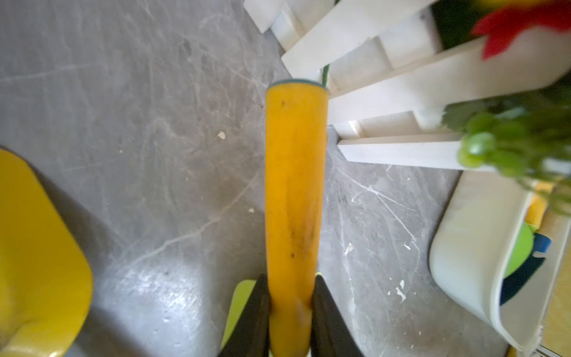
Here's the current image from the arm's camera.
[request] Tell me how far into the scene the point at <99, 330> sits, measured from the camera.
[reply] 0.105 m
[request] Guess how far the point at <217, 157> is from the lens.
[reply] 0.124 m
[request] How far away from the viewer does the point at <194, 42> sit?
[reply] 0.113 m
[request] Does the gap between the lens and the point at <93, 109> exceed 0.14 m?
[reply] No
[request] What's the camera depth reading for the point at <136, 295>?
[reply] 0.111 m
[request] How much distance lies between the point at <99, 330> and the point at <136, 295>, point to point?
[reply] 0.021 m
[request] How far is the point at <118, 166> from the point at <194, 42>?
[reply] 0.075 m
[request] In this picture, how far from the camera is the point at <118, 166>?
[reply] 0.103 m
